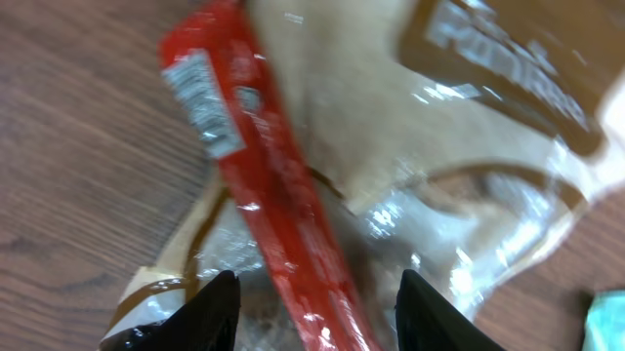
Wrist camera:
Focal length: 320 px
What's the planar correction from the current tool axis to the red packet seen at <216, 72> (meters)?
0.028 left and 0.058 up

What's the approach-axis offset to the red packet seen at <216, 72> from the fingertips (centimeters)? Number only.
2.7

